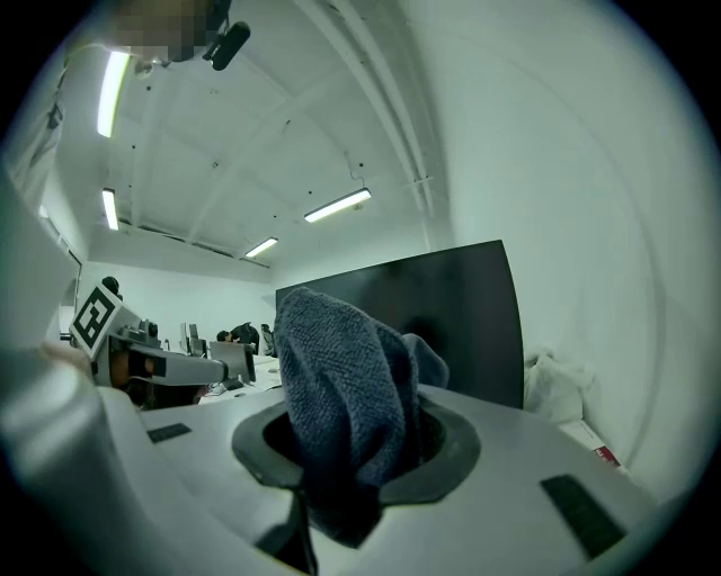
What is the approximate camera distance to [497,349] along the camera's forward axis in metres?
0.25

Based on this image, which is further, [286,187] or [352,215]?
[352,215]

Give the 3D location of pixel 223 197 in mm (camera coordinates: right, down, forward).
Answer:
(-2543, -1778, 2419)

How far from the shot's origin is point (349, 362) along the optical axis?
6.2cm

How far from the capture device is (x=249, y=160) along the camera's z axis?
6.152 feet

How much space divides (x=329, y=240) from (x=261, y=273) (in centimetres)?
286.8

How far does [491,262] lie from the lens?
276 mm

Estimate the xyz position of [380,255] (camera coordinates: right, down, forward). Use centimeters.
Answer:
(42.2, -76.8, 349.7)

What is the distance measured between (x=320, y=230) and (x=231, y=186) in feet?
7.26

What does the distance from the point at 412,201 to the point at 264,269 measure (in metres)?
5.01

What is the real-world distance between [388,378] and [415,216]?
356.9 centimetres

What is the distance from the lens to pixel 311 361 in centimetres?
6.3

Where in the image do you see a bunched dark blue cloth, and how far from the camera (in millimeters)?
(345, 387), 60 millimeters

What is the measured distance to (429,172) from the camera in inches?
89.12

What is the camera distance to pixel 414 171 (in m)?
1.97

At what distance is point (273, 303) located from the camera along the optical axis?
528.3 cm

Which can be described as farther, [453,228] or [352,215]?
[352,215]

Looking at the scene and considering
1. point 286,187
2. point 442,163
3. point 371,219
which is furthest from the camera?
point 371,219
